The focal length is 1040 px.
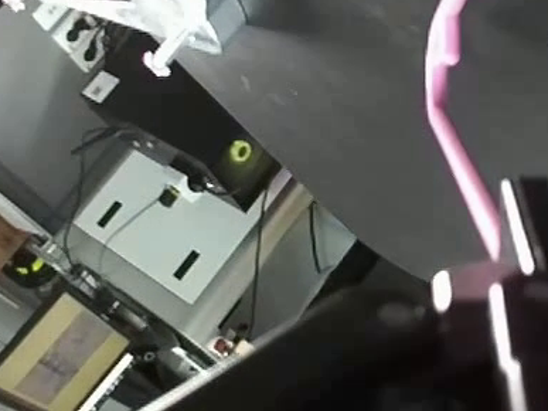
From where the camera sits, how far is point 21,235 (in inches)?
129.71

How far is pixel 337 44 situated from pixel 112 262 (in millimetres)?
2419

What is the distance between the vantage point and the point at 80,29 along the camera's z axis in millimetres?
3021

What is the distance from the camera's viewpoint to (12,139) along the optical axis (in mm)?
2982

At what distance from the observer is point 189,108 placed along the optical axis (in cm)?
247.0

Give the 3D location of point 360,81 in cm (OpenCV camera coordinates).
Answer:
(3.9, -5.6, 46.5)

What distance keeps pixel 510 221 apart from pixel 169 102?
2.386 metres

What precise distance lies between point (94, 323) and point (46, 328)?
15.3 cm

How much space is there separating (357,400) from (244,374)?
12 mm

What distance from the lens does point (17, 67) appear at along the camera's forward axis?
2.929m

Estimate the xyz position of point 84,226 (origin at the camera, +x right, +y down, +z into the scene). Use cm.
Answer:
(-51.0, 5.2, 289.7)

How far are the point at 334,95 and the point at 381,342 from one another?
15.66 inches

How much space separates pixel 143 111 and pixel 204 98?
15.6cm

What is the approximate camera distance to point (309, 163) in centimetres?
64.7

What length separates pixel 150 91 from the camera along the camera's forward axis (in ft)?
8.368

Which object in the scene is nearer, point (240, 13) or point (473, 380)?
point (473, 380)

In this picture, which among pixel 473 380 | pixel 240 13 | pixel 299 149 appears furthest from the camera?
pixel 299 149

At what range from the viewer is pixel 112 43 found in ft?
10.129

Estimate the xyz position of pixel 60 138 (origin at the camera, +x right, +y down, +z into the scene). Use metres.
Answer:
(-0.617, -0.200, 3.091)

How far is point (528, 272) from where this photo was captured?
0.133 m

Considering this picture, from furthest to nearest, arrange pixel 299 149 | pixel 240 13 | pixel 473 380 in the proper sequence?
pixel 299 149
pixel 240 13
pixel 473 380

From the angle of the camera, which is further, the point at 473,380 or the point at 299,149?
the point at 299,149
